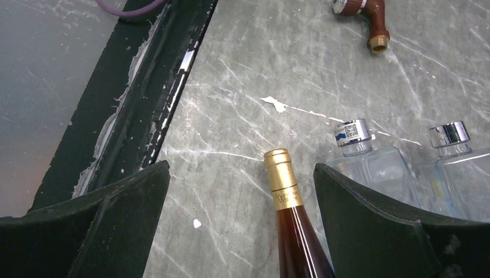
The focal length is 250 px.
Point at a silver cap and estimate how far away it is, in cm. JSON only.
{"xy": [448, 134], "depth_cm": 25.8}
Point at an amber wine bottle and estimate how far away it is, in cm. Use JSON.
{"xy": [303, 263], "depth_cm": 23.9}
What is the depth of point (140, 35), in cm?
34.4
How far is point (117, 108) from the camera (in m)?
0.32
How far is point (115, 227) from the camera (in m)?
0.09
